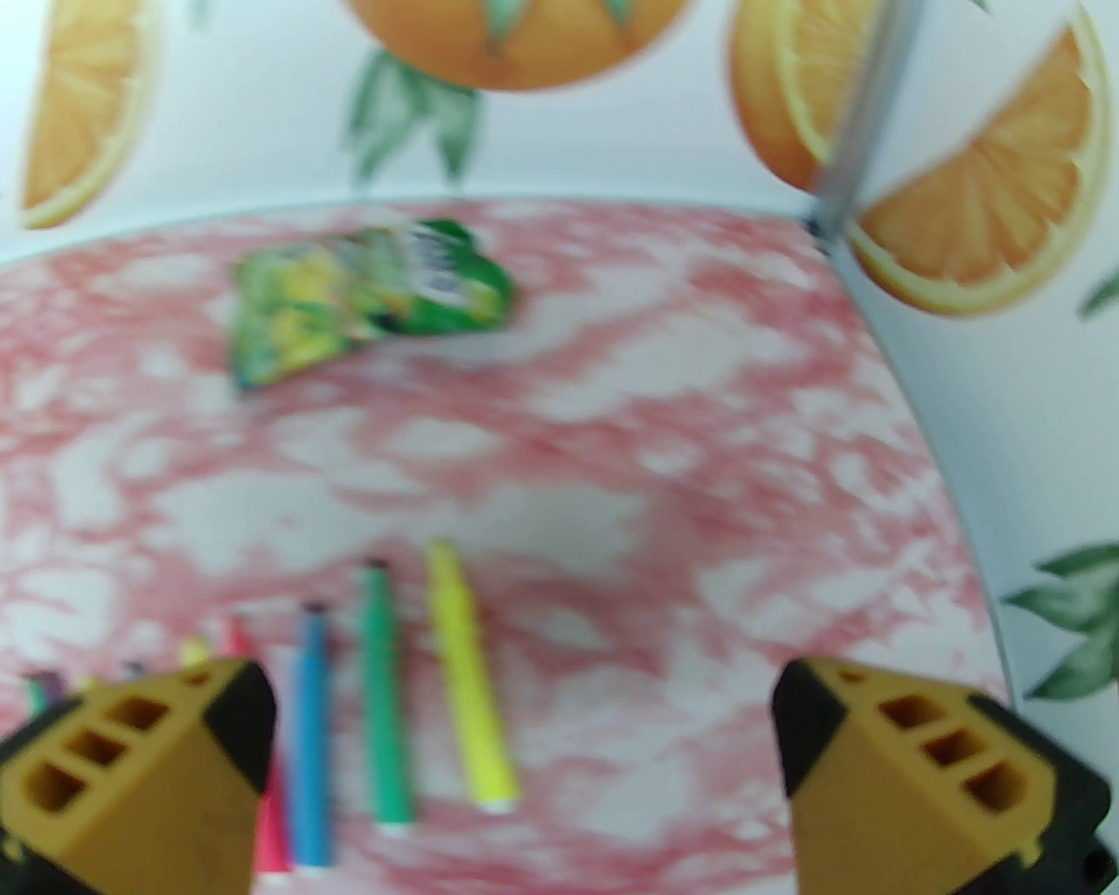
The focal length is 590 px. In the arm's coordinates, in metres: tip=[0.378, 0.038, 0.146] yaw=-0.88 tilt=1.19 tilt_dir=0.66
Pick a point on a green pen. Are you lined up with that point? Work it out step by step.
Green pen: pixel (386, 741)
Where the gripper would land if it went straight down: (506, 779)
Gap right in the picture ≈ -0.045 m
Gap up in the picture ≈ 0.013 m
Picture right, in the arm's axes = (cos(yaw), sin(yaw)) = (cos(-0.88), sin(-0.88)) = (0.637, -0.771)
Picture up, in the arm's axes = (-sin(yaw), cos(yaw)) = (0.771, 0.637)
Move = gap right × picture right + gap up × picture up = -0.045 × (0.637, -0.771) + 0.013 × (0.771, 0.637) = (-0.019, 0.043) m
Goal = tip + move = (0.378, 0.038) + (-0.019, 0.043) = (0.359, 0.081) m
Distance to move = √((-0.019)² + 0.043²) = 0.047 m
Lined up (within 0.02 m)? 0.047 ≥ 0.02, so no
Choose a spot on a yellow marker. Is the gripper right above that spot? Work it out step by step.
Yellow marker: pixel (491, 775)
Where the gripper would land if it went straight down: (506, 779)
Gap right in the picture ≈ -0.006 m
Gap up in the picture ≈ 0.001 m
Picture right, in the arm's axes = (cos(yaw), sin(yaw)) = (cos(-0.88), sin(-0.88)) = (0.637, -0.771)
Picture up, in the arm's axes = (-sin(yaw), cos(yaw)) = (0.771, 0.637)
Move = gap right × picture right + gap up × picture up = -0.006 × (0.637, -0.771) + 0.001 × (0.771, 0.637) = (-0.003, 0.005) m
Goal = tip + move = (0.378, 0.038) + (-0.003, 0.005) = (0.375, 0.043) m
Distance to move = √((-0.003)² + 0.005²) = 0.006 m
Lined up (within 0.02 m)? 0.006 < 0.02, so yes
